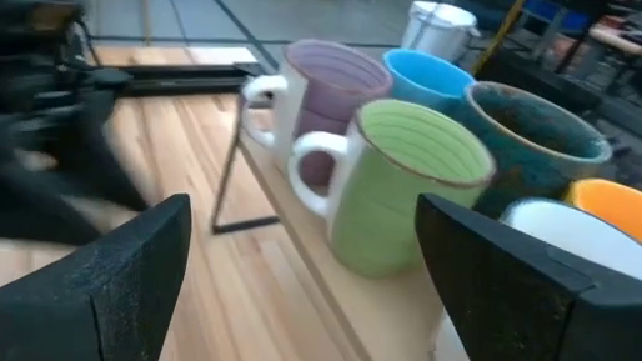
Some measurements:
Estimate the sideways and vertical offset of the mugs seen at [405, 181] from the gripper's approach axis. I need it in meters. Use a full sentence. To center the mugs seen at [405, 181] on the tool axis, the gripper moves 0.062 meters to the right and 0.042 meters down.
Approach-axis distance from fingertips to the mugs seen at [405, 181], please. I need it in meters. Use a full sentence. The forward offset of the mugs seen at [405, 181] from the gripper's fingertips along the gripper's axis is 0.099 meters.
